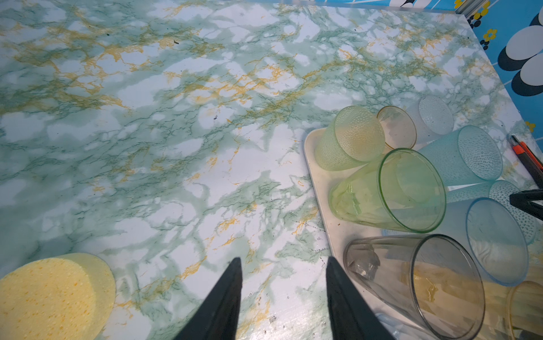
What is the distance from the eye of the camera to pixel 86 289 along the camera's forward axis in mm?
200

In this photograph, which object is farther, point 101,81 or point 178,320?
point 101,81

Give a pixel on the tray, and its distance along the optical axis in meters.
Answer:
(315,164), 0.333 meters

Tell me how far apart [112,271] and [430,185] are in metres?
0.392

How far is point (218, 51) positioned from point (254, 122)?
0.494 feet

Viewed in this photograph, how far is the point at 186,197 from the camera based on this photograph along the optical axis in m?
0.278

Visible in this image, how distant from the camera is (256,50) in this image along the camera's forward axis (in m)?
0.381

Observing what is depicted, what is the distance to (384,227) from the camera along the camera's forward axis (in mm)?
211

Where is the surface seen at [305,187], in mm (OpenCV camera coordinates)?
(38, 46, 323)

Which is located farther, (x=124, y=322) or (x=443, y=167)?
(x=443, y=167)

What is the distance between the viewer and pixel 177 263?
0.253 m

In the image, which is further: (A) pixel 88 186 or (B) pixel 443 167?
(B) pixel 443 167

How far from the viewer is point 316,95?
38.1 centimetres

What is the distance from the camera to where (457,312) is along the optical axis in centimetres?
18.4

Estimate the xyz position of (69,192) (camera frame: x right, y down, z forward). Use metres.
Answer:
(-0.281, 0.043, 0.249)

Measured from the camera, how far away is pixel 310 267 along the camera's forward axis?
0.288 meters

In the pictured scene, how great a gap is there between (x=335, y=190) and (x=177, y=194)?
9.27 inches

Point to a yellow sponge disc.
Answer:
(53, 294)

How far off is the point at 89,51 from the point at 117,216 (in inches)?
10.07
